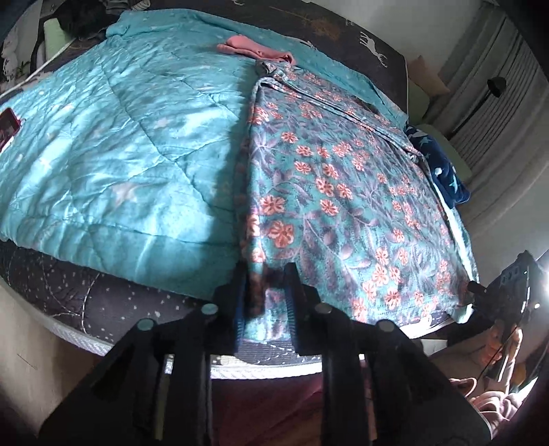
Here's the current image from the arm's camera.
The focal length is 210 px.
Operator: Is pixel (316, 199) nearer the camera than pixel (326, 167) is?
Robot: Yes.
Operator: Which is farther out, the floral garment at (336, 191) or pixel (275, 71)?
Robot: Pixel (275, 71).
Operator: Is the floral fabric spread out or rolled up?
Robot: Spread out
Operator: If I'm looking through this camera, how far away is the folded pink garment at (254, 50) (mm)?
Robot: 377 mm.
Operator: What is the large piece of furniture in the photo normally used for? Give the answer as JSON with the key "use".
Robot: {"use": "sleeping"}
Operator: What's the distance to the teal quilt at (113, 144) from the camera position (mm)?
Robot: 155 mm.
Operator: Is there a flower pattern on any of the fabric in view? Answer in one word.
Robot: Yes
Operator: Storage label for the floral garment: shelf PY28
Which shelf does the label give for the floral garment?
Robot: The label says the floral garment goes on shelf PY28.
